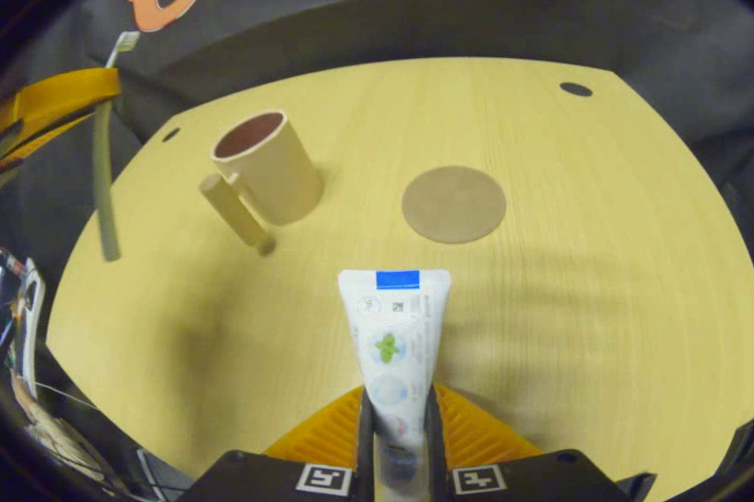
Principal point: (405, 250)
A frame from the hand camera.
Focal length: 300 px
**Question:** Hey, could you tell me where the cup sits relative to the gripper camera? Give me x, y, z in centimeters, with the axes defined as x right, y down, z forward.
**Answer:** -11.2, -8.1, 20.8

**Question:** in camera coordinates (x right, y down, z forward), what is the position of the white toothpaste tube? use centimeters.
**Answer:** -0.5, 2.0, 11.1

